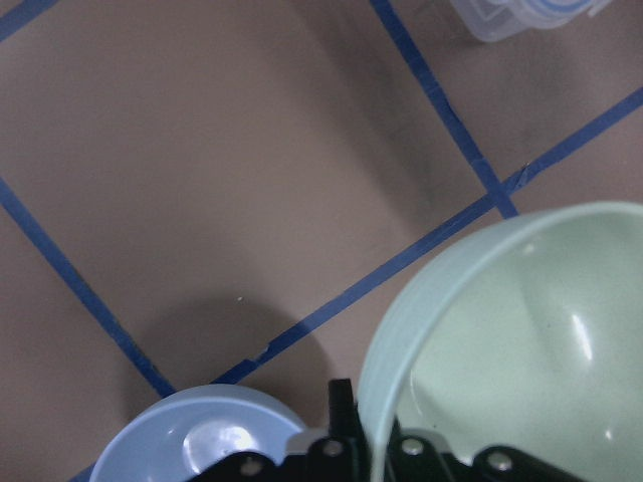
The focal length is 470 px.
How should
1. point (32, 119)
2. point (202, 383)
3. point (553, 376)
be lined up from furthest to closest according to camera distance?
1. point (202, 383)
2. point (32, 119)
3. point (553, 376)

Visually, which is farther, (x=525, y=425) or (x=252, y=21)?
(x=252, y=21)

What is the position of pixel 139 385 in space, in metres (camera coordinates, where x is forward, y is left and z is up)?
(0.298, 0.118, -0.092)

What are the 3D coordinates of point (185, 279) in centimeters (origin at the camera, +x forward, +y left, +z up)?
(28.9, 8.5, -2.4)

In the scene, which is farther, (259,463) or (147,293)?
(147,293)

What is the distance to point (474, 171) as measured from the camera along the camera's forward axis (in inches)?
11.50

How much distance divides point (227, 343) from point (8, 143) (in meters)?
0.17

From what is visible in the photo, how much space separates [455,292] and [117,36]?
242 mm

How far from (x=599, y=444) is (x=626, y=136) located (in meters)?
0.21

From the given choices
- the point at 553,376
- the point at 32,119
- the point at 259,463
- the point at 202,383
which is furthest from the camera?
the point at 202,383

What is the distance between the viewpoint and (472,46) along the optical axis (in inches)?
10.96

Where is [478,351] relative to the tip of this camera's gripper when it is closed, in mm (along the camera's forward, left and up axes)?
(11, -45, 17)

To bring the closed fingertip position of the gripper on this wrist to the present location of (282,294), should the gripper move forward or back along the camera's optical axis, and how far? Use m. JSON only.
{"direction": "forward", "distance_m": 0.136}

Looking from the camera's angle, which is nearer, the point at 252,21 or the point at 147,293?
the point at 252,21

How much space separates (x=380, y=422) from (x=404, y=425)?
50 mm

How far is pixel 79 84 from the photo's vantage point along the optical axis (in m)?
0.26

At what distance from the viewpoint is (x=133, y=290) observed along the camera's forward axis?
0.943 ft

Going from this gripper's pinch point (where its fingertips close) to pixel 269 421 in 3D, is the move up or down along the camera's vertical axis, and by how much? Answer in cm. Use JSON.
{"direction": "down", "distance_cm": 5.0}

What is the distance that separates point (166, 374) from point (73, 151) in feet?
0.48

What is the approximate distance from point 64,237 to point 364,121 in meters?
0.19

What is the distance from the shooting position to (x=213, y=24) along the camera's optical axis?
0.26 m

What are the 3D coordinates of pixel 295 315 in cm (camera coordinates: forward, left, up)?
(29.9, 1.8, -4.8)

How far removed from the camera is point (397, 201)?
0.955ft

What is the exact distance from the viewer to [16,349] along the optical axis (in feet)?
0.94

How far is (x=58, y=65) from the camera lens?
0.858ft

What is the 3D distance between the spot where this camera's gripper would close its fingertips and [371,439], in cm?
3.8

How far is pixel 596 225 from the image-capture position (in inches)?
5.70
